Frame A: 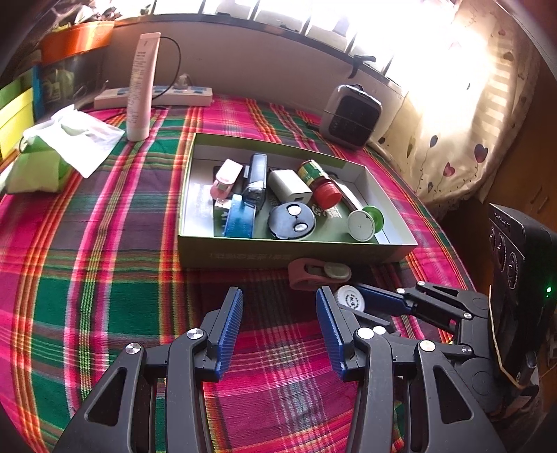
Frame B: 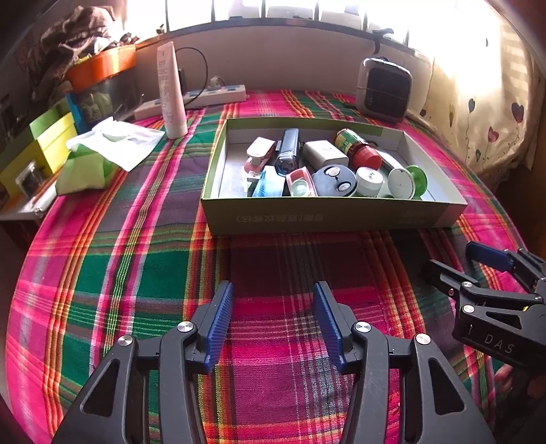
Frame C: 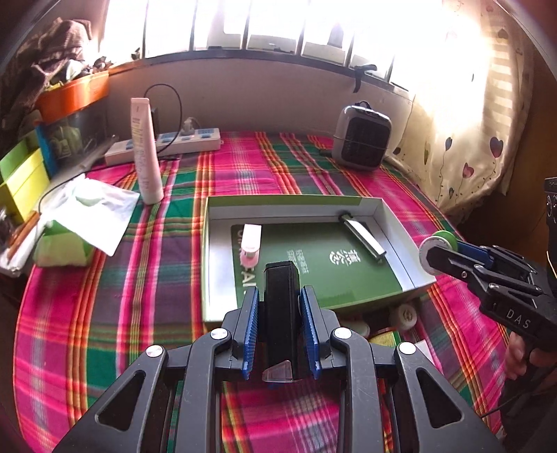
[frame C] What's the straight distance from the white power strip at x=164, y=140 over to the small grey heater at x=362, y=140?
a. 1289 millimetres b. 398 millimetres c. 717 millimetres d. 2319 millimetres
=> b
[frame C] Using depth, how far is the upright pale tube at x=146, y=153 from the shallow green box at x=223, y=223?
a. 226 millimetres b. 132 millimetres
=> b
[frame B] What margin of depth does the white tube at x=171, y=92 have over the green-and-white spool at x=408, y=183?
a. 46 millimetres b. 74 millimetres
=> a
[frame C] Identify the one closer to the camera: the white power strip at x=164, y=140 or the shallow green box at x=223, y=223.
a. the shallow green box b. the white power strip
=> a
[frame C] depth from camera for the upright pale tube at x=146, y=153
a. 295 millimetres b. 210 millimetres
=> b
